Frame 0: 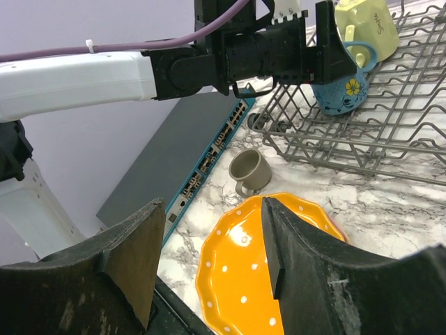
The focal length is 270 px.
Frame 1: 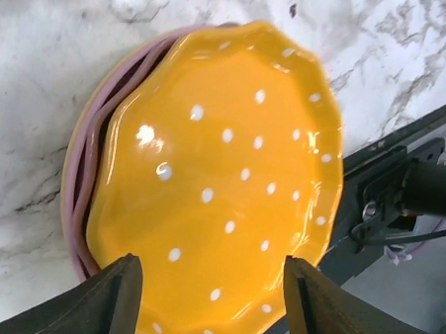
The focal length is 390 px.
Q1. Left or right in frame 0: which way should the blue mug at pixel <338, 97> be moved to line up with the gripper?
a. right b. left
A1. b

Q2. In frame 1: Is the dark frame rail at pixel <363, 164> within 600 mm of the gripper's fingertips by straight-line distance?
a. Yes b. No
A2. a

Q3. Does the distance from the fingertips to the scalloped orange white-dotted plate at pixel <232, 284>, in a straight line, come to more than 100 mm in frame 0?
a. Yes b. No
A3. a

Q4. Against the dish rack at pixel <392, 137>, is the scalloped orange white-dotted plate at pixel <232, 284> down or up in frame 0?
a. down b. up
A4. a

